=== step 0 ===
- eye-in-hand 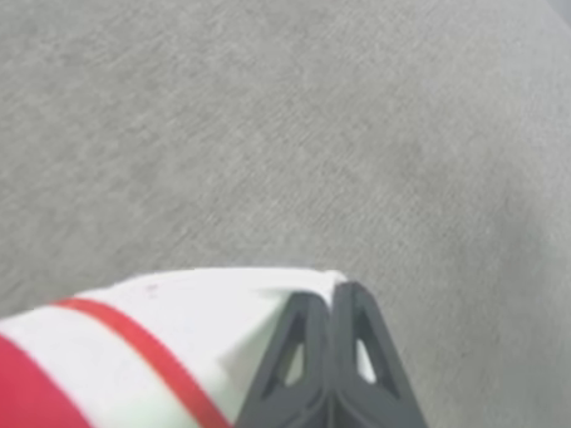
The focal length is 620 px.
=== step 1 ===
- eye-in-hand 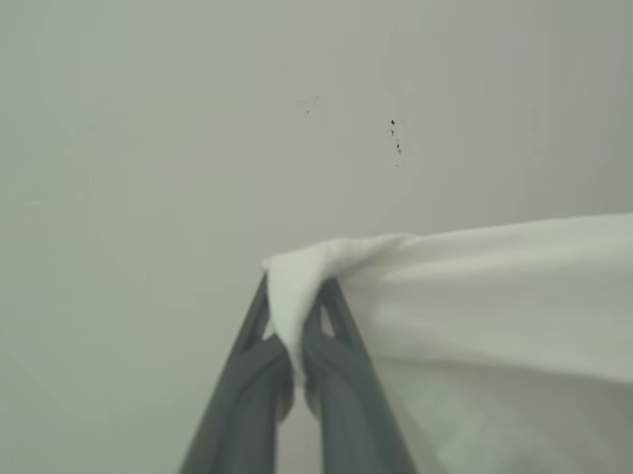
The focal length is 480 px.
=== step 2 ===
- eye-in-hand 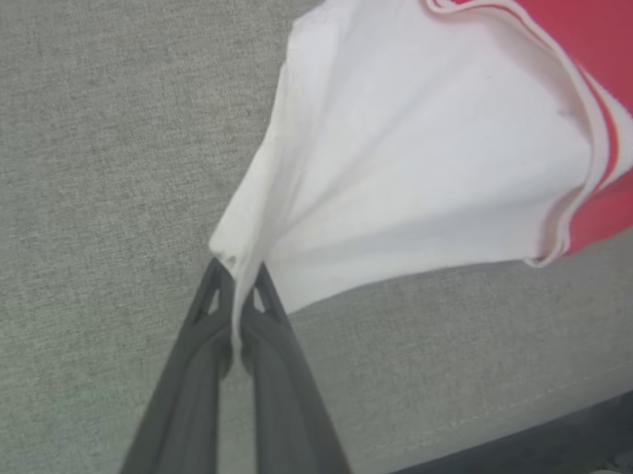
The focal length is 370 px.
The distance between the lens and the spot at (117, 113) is fourteen centimetres.
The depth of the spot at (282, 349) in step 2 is seven centimetres.
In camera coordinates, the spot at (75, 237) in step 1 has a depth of fifty centimetres.
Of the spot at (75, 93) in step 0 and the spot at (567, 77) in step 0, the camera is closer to the spot at (75, 93) in step 0.
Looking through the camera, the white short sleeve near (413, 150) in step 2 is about sixteen centimetres away.
